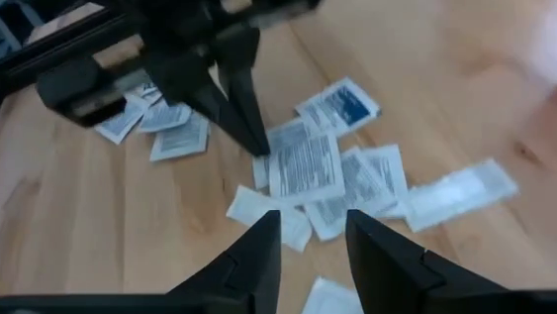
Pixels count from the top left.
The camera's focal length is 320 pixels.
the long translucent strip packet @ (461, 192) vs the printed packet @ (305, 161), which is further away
The printed packet
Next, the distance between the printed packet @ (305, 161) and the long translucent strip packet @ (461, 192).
3.8 in
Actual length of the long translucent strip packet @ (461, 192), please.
2.4 in
